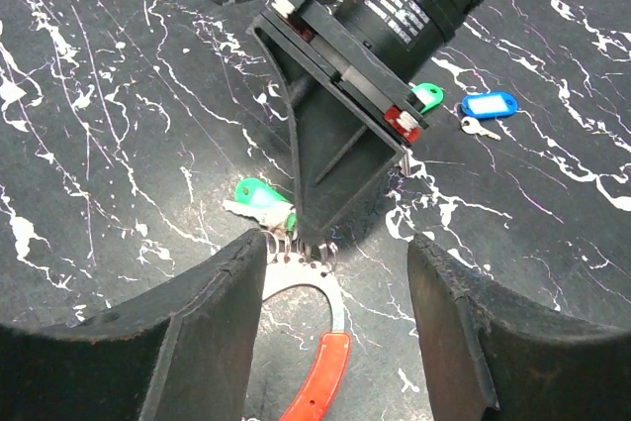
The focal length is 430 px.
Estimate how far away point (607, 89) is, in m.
0.37
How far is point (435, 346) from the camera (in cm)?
10.4
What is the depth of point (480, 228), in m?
0.29
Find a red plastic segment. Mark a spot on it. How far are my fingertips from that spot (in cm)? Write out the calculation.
Where the fingertips would meet: at (335, 238), depth ≈ 14.9 cm
Red plastic segment: at (319, 378), depth ≈ 23.7 cm
Forward = object depth − fingertip depth = 23.7 − 14.9 = 8.8 cm
Right of the fingertips ≈ -1.0 cm
Down from the fingertips ≈ 8.8 cm
Total distance = √(forward² + right² + down²) = √(8.8² + (-1.0)² + 8.8²) = 12.5 cm
